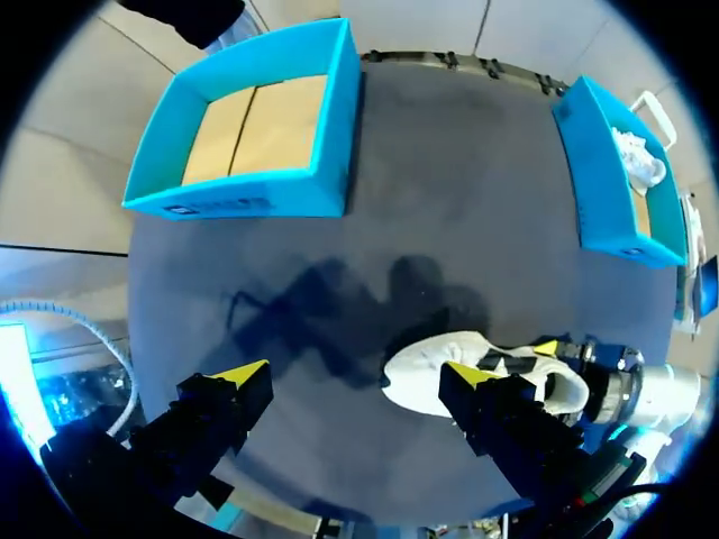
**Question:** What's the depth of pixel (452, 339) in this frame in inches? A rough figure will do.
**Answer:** It's about 11 inches away.

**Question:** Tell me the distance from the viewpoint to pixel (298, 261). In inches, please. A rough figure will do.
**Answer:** Looks like 13 inches.

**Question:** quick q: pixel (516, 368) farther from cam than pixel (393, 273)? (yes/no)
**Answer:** no

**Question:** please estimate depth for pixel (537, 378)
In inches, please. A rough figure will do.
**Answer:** It's about 8 inches away.

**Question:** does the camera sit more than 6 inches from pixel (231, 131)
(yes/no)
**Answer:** yes

